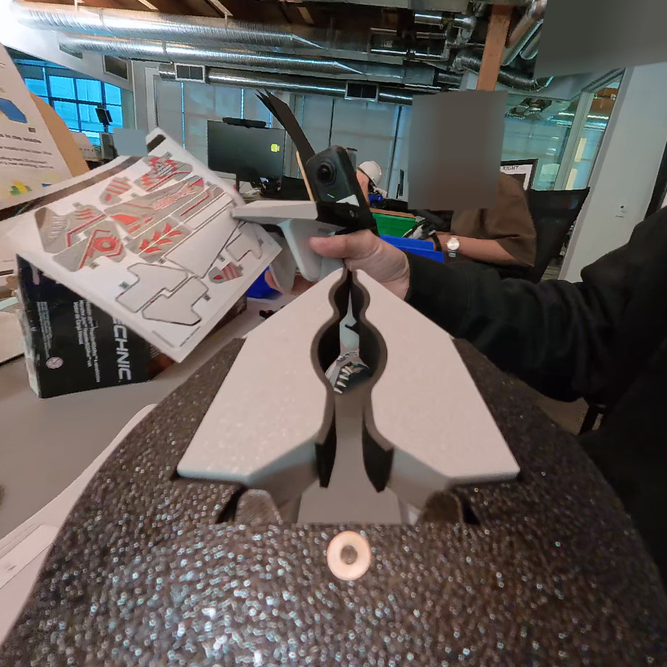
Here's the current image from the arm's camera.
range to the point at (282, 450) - 70 mm
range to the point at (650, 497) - 244 mm
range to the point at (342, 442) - 342 mm
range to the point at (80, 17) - 4920 mm
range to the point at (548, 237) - 1333 mm
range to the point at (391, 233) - 1768 mm
